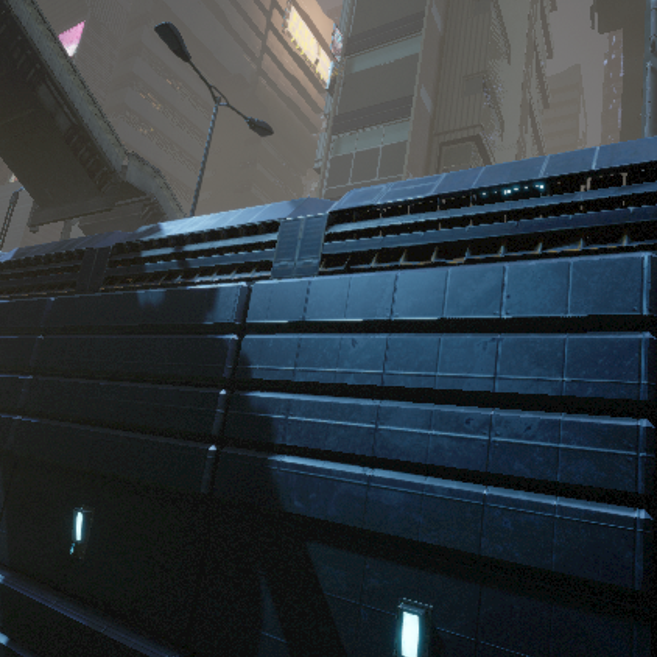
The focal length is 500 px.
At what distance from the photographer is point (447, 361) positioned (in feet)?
20.7

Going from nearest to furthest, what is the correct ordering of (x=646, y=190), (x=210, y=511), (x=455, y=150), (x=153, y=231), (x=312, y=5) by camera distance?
(x=646, y=190), (x=210, y=511), (x=153, y=231), (x=455, y=150), (x=312, y=5)

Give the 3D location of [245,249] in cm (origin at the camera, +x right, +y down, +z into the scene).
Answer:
(-160, -149, 987)

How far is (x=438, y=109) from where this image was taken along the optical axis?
32.7 metres

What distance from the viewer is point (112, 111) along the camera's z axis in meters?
44.1

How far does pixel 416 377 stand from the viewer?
6.48 meters

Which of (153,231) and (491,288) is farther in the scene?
(153,231)

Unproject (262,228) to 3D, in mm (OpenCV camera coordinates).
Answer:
(-1226, -1847, 9549)

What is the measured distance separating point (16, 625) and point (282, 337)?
24.8 ft

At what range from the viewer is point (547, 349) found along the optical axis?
5.73m

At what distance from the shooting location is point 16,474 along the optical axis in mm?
10908

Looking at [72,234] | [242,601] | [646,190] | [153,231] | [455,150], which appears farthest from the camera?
[72,234]

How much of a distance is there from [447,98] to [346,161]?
769 centimetres

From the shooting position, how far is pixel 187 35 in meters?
48.2

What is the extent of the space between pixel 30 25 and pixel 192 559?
17222mm

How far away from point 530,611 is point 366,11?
38402 millimetres

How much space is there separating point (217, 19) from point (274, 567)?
57.3 meters

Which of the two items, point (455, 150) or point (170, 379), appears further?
point (455, 150)

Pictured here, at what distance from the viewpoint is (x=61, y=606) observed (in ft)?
28.6

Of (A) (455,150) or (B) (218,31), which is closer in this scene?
(A) (455,150)

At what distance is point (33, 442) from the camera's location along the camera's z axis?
10539mm

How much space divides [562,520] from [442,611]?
5.90 feet

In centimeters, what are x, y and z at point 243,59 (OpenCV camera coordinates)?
(-860, -2730, 5350)
